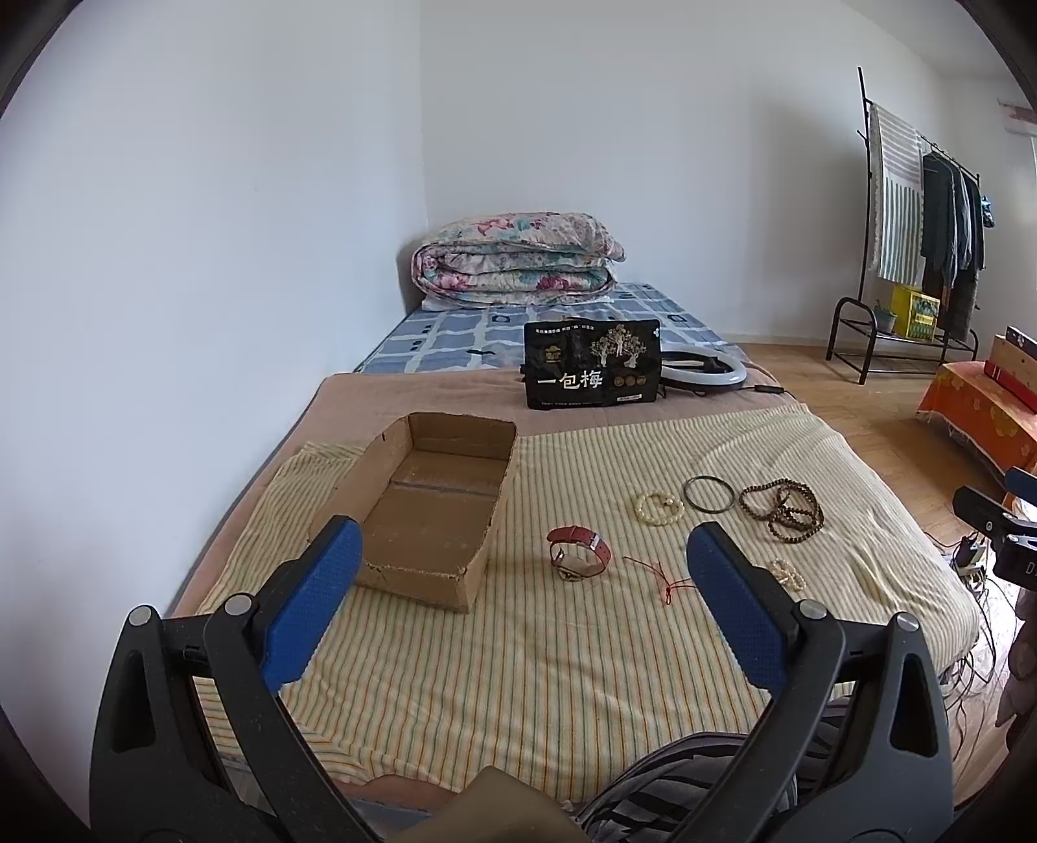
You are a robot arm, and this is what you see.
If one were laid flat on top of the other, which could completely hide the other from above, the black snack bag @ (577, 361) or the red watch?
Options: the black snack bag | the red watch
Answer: the black snack bag
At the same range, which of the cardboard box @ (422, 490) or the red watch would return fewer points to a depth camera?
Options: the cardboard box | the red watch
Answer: the red watch
